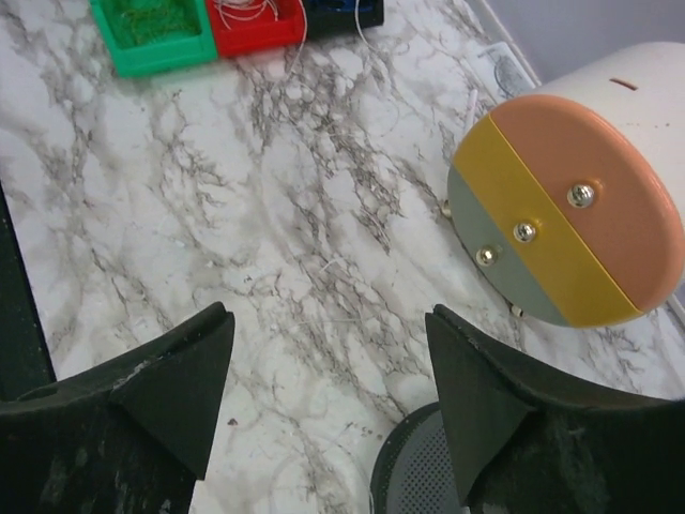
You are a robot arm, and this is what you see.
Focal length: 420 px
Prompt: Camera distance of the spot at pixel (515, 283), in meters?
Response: 0.466

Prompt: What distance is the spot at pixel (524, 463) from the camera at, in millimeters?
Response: 69

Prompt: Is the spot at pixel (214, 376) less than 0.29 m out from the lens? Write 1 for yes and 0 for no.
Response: 1

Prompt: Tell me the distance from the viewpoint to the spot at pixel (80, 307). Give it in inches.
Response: 17.2

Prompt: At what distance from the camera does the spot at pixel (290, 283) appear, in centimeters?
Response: 48.4

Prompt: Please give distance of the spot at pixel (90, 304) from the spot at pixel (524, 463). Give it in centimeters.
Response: 47.6

